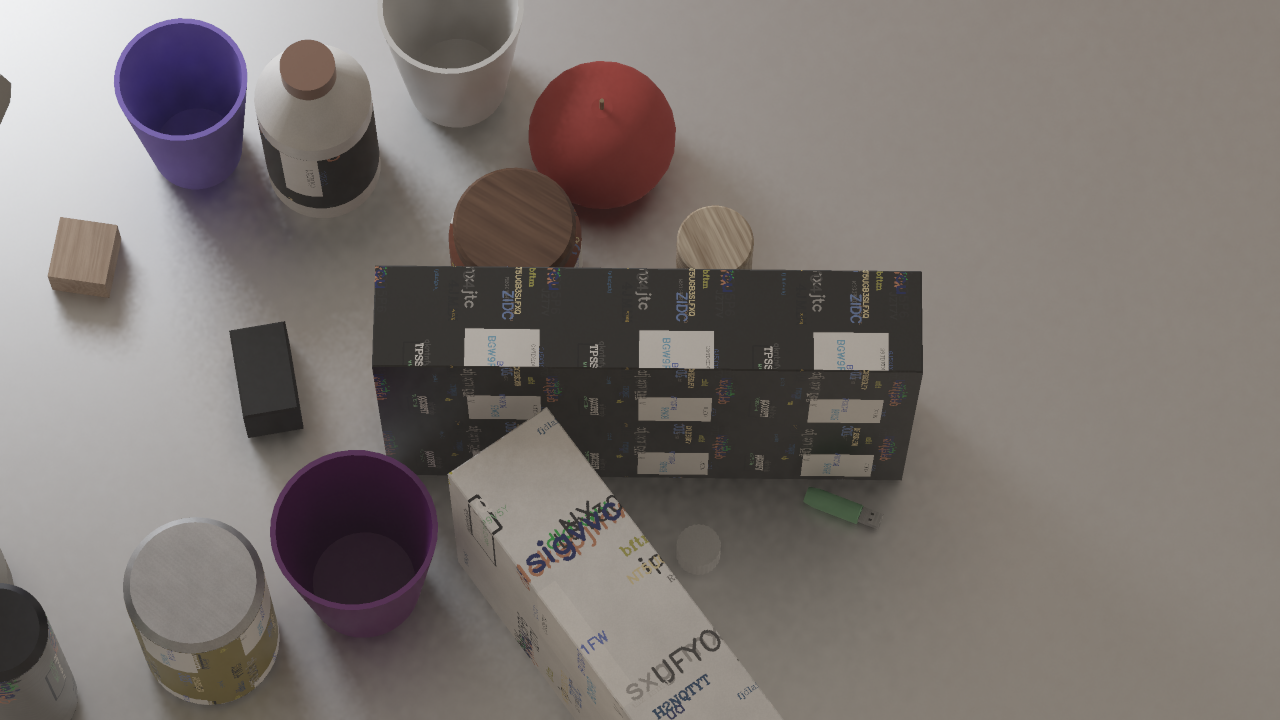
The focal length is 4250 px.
Query: What's the distance from my viewpoint to the cup seen at <453, 54>?
Result: Around 243 centimeters
Query: What's the range from the camera to the plug seen at <842, 507>?
Result: Around 233 centimeters
Query: the depth at the bottle seen at <318, 129>?
Result: Around 230 centimeters
Query: What distance separates the spot at pixel <1178, 92> from the camera?
Result: Around 243 centimeters
